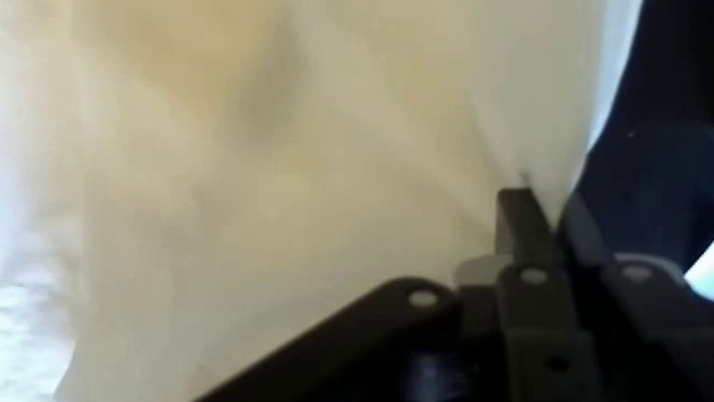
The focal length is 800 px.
<question>As seen in the photo, which lies farther from the camera: point [509, 293] or point [543, 205]?</question>
<answer>Point [543, 205]</answer>
<question>How far is point [634, 104] from me, looking through this camera?</question>
<answer>About 13.5 inches</answer>
<question>How far back from the lens is point [556, 291]?</question>
<answer>About 4.8 inches</answer>
<question>Say the depth of point [52, 391].</question>
<answer>About 10.8 inches</answer>
<question>How far is point [208, 21] from me, looking through this camera?</question>
<answer>About 9.0 inches</answer>
<question>Please report the distance between the lens and point [534, 39].</question>
<answer>About 6.3 inches</answer>
<question>Tell me the distance between point [208, 21] and point [634, 104].</question>
<answer>About 7.9 inches</answer>
